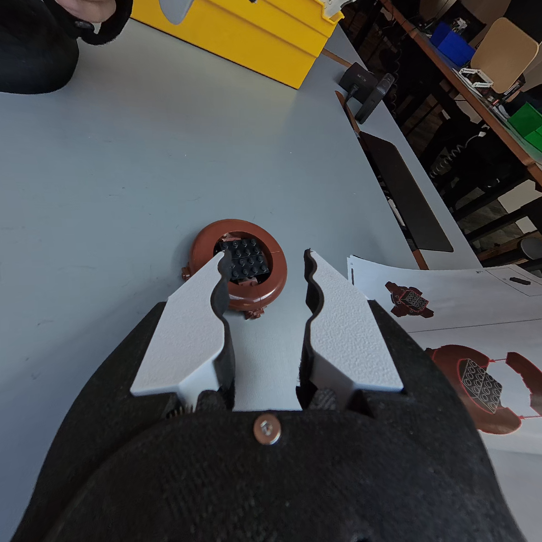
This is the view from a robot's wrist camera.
The depth of the surface at column 363, row 7 exceeds that of the surface at column 118, row 293 by 2107 millimeters.
From the viewpoint of this photo, the surface at column 240, row 93 is 312 millimeters away.
Of the surface at column 125, row 397 and the surface at column 383, row 41, nearest the camera position is the surface at column 125, row 397.
The estimated distance from the surface at column 479, row 86 to the surface at column 363, row 7 is 1777 millimeters.
The depth of the surface at column 198, row 373 is 66 millimeters.
